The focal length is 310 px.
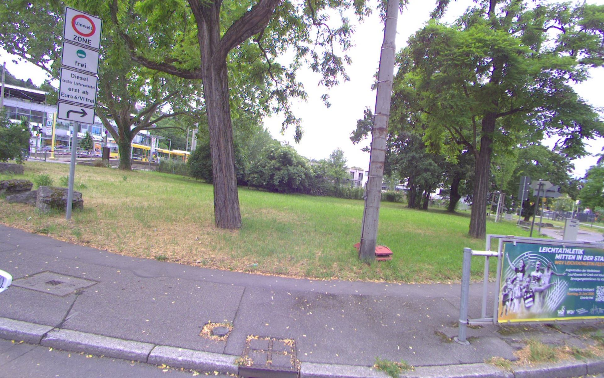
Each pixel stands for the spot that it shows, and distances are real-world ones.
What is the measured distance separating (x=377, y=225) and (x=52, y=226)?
19.1 feet

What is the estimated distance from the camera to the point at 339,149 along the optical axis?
236 ft

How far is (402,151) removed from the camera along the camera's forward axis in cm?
2393

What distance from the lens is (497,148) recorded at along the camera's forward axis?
33.4 feet

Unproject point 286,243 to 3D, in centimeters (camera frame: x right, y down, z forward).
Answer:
(-35, 92, 643)

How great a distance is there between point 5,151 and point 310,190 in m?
20.0

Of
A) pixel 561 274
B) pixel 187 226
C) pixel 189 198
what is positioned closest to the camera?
pixel 561 274

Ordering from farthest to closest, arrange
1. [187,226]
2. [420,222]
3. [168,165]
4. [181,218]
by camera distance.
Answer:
[168,165] → [420,222] → [181,218] → [187,226]

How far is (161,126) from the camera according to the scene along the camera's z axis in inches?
1005

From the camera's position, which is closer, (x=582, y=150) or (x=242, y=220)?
(x=242, y=220)

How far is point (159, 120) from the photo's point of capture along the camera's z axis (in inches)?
960

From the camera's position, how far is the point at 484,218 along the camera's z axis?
35.6ft

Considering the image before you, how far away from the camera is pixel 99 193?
10667 mm

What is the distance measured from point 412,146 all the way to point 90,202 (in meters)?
24.8

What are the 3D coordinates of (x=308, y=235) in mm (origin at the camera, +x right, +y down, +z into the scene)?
(120, 906, 7783)

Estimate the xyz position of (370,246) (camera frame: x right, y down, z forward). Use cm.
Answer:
(120, 84, 558)

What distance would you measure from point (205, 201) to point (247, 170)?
13.9 m

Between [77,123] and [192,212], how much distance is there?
3622mm

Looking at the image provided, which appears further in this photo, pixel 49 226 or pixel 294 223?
pixel 294 223

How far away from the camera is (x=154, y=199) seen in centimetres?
1034

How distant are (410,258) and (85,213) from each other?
7090 mm

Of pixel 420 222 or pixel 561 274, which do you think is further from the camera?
pixel 420 222

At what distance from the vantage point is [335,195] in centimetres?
3012
